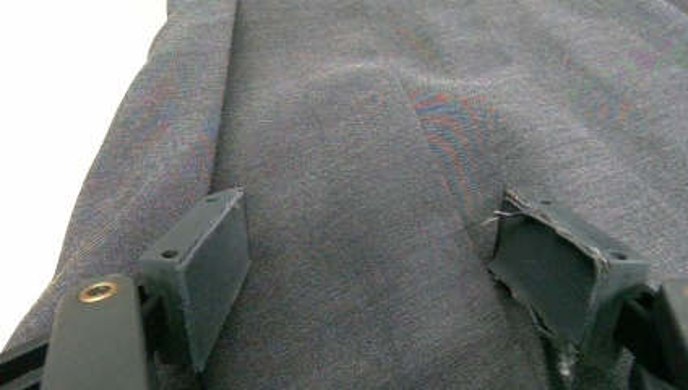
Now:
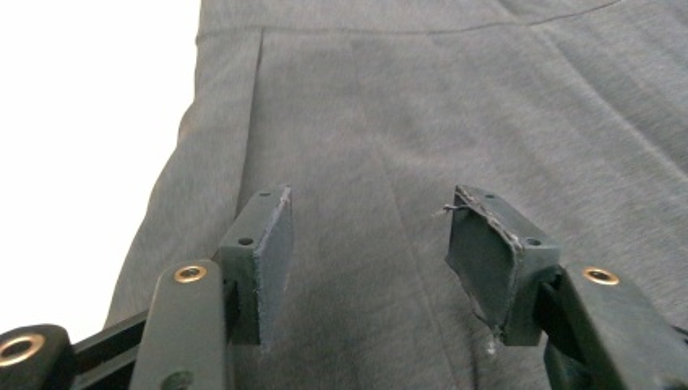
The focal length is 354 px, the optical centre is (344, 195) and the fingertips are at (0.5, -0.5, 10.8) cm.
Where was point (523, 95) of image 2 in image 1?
[565, 4]
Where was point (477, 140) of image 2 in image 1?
[514, 56]
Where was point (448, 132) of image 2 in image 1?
[477, 49]
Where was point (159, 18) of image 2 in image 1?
out of view
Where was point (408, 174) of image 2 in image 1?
[433, 94]
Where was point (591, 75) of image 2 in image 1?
out of view
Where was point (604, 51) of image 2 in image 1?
out of view
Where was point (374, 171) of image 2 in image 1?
[391, 91]
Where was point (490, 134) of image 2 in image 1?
[529, 48]
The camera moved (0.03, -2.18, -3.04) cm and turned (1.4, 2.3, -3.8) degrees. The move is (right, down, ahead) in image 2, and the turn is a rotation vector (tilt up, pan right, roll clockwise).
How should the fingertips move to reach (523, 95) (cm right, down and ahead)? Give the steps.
Match in image 1: (565, 4)
Lens distortion: small
Without the rotation = (565, 4) rotated by (-1.4, -2.3, 3.8) degrees = (555, 33)
Parallax in y = 33 - 95 = -62 px
Pixels from centre = 33 - 195 = -162 px
Depth = (focal length * move down - pixels from centre * move ahead) / parallax = (354 * (-2.18) - (-162) * (-3.04)) / (-62) = (-771.72 - 492.48) / (-62) = -1264.2 / (-62) = 20.4 cm
Right of the camera ~ 10.5 cm
Down from the camera ~ -5.8 cm
Offset = (right, down, depth) - fingertips = (10.5, -5.8, 20.4) - (0.5, -0.5, 10.8) = (10.0, -5.3, 9.6) cm
Is that point where the fingertips would close? no
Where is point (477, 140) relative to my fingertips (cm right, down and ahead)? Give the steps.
Match in image 1: (514, 56)
Lens distortion: small
Without the rotation = (514, 56) rotated by (-1.4, -2.3, 3.8) degrees = (504, 79)
Parallax in y = 79 - 140 = -61 px
Pixels from centre = 79 - 195 = -116 px
Depth = (focal length * move down - pixels from centre * move ahead) / parallax = (354 * (-2.18) - (-116) * (-3.04)) / (-61) = (-771.72 - 352.64) / (-61) = -1124.36 / (-61) = 18.4 cm
Right of the camera = (x - centre x) * depth / focal length = (477 - 344) * 18.4 / 354 = 6.9 cm
Down from the camera = (y - centre y) * depth / focal length = (140 - 195) * 18.4 / 354 = -2.9 cm
Offset = (right, down, depth) - fingertips = (6.9, -2.9, 18.4) - (0.5, -0.5, 10.8) = (6.4, -2.4, 7.6) cm
Is that point where the fingertips would close? no
